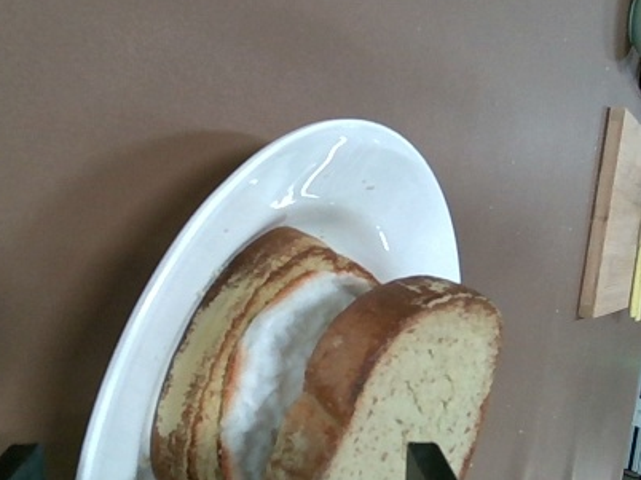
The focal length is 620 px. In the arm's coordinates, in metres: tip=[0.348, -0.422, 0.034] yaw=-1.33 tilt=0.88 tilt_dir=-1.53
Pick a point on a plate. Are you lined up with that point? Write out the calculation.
Plate: pixel (346, 182)
Going straight down, the gripper lands at: (173, 428)
Offset right in the picture ≈ 0.090 m
Offset up in the picture ≈ 0.058 m
Picture right, in the arm's axes = (cos(yaw), sin(yaw)) = (cos(-1.33), sin(-1.33)) = (0.238, -0.971)
Picture up, in the arm's axes = (-sin(yaw), cos(yaw)) = (0.971, 0.238)
Move = offset right × picture right + offset up × picture up = 0.090 × (0.238, -0.971) + 0.058 × (0.971, 0.238) = (0.078, -0.074) m
New position = tip + move = (0.348, -0.422) + (0.078, -0.074) = (0.426, -0.496) m
Length of the move = √(0.078² + (-0.074)²) = 0.108 m
Lined up (within 0.02 m)? 0.108 ≥ 0.02, so no
